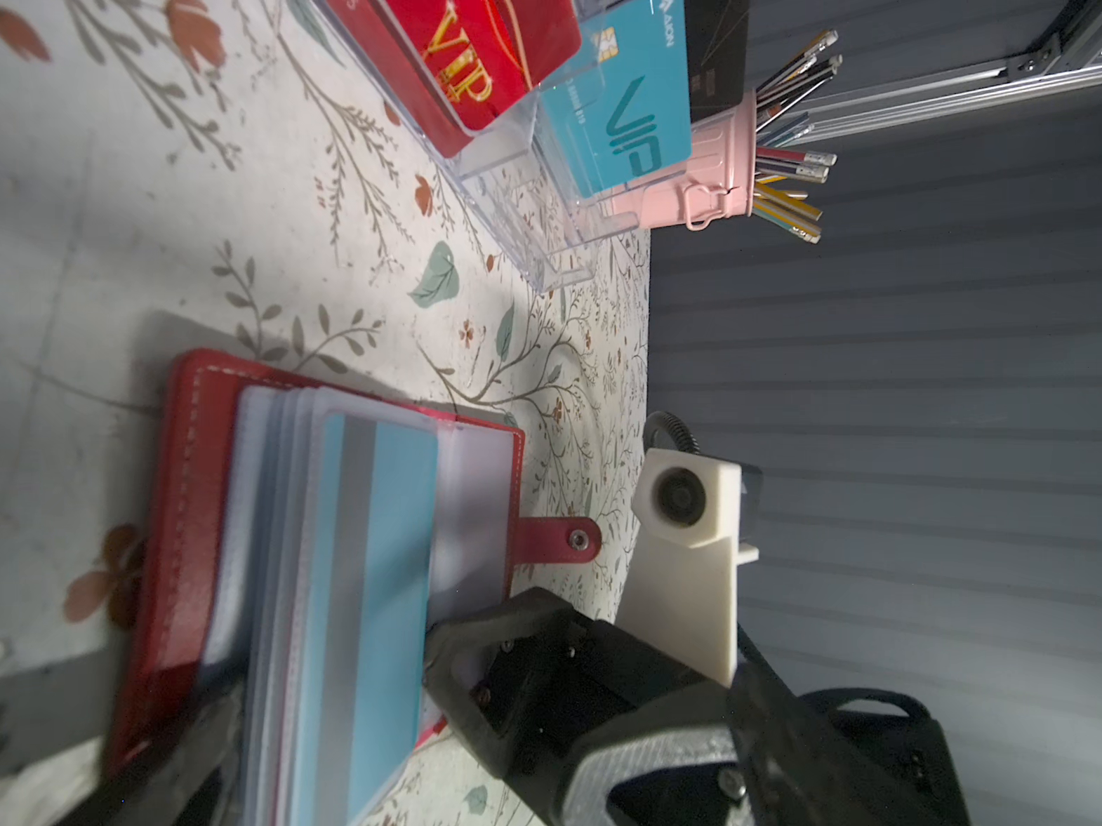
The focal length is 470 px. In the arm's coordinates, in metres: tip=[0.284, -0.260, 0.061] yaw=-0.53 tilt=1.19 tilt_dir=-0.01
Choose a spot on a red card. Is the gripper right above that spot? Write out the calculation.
Red card: pixel (457, 65)
Spot straight below the gripper: (358, 663)
Error right in the image ≈ 0.036 m
Error up in the image ≈ 0.150 m
Image right, in the arm's axes = (cos(yaw), sin(yaw)) = (cos(-0.53), sin(-0.53)) = (0.863, -0.506)
Image up, in the arm's axes = (-sin(yaw), cos(yaw)) = (0.506, 0.863)
Move = error right × image right + error up × image up = 0.036 × (0.863, -0.506) + 0.150 × (0.506, 0.863) = (0.107, 0.111) m
Target = tip + move = (0.284, -0.260) + (0.107, 0.111) = (0.391, -0.149) m
Distance to move = √(0.107² + 0.111²) = 0.154 m
Lined up (within 0.02 m)? 0.154 ≥ 0.02, so no
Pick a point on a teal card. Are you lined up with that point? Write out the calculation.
Teal card: pixel (619, 123)
Spot straight below the gripper: (358, 663)
Error right in the image ≈ 0.121 m
Error up in the image ≈ 0.173 m
Image right, in the arm's axes = (cos(yaw), sin(yaw)) = (cos(-0.53), sin(-0.53)) = (0.863, -0.506)
Image up, in the arm's axes = (-sin(yaw), cos(yaw)) = (0.506, 0.863)
Move = error right × image right + error up × image up = 0.121 × (0.863, -0.506) + 0.173 × (0.506, 0.863) = (0.192, 0.088) m
Target = tip + move = (0.284, -0.260) + (0.192, 0.088) = (0.476, -0.172) m
Distance to move = √(0.192² + 0.088²) = 0.211 m
Lined up (within 0.02 m)? 0.211 ≥ 0.02, so no
